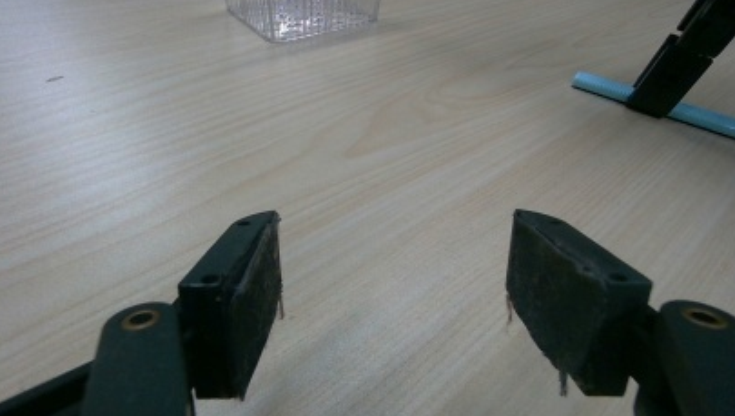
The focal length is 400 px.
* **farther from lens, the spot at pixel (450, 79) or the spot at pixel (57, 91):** the spot at pixel (450, 79)
